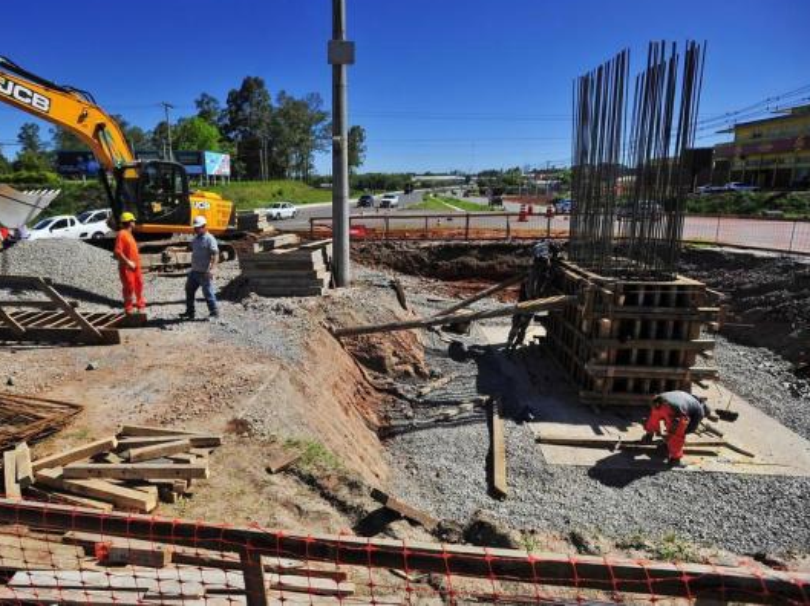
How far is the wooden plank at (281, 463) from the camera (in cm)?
510.0
